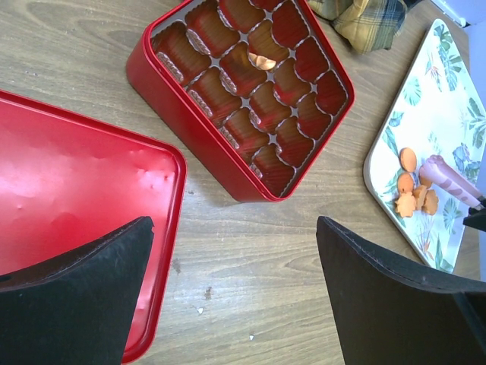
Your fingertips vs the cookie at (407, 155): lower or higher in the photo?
lower
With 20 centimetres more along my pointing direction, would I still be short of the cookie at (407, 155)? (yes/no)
yes
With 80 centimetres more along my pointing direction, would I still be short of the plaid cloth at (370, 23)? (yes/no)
no
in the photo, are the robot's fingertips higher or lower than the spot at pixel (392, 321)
higher
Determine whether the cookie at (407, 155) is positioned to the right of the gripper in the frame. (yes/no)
yes
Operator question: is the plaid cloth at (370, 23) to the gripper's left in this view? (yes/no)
no
